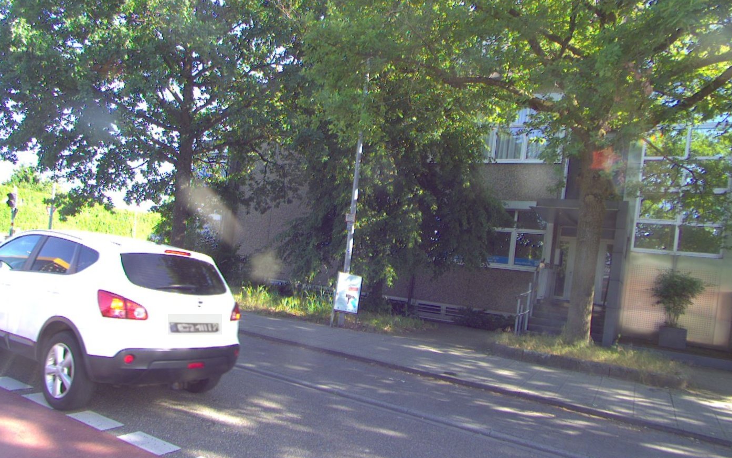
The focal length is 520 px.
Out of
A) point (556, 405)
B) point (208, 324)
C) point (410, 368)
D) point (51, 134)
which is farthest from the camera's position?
point (51, 134)

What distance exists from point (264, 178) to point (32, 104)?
36.9 feet

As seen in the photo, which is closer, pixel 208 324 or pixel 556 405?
pixel 208 324

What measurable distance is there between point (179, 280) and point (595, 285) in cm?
891

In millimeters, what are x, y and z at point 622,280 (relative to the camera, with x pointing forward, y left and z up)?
(14724, -7000, -1399)

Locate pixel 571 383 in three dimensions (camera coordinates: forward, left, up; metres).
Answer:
(8.86, -3.45, -2.51)

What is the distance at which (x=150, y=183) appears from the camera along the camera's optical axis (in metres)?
19.8

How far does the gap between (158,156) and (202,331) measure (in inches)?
539

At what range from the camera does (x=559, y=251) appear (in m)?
18.6

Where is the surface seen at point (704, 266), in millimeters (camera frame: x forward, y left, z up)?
(16544, -10241, -1148)

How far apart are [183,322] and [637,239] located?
17.0 metres

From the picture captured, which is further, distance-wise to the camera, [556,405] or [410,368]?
[410,368]

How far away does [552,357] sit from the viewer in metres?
9.98

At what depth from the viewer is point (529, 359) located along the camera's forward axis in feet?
33.2

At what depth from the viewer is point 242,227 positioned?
25.1 meters

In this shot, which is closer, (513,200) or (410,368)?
(410,368)

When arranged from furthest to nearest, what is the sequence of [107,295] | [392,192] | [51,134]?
[51,134]
[392,192]
[107,295]

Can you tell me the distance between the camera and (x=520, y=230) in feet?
63.8

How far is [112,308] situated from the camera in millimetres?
4158

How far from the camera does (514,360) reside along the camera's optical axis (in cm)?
1019

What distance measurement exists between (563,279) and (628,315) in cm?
248

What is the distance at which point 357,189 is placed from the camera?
12.4m

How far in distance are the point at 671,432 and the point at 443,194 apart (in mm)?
10782
